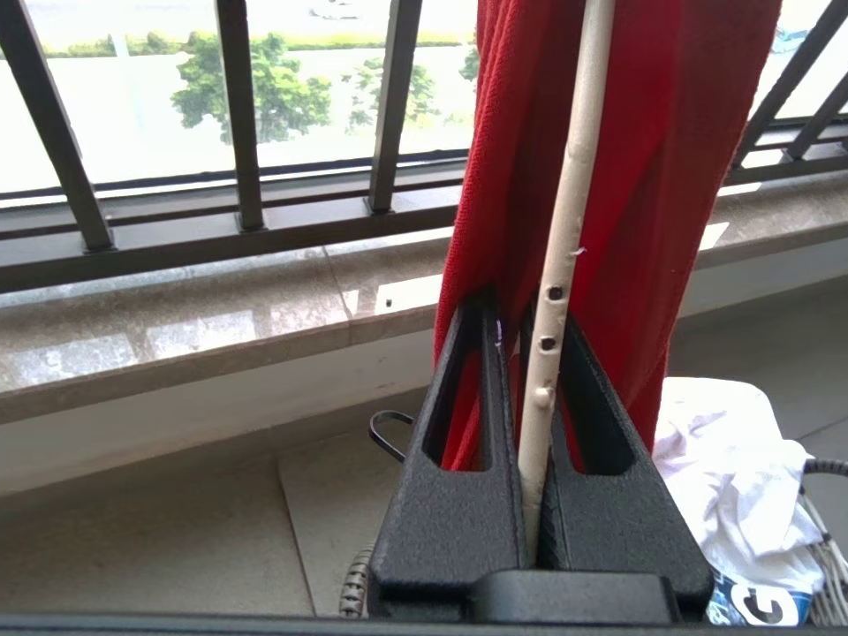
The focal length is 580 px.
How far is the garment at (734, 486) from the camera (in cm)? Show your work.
Physical size ≈ 17.0 cm
Edge pixels: (719, 380), (749, 583)
Size in pixels = √((749 - 719)² + (583 - 380)²) = 205 px
Depth = focal length · physical size / size in pixels = 580 · 17.0 / 205 = 48.1 cm
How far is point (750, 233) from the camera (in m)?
0.807
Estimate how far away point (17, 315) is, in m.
0.510
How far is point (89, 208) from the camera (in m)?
0.467
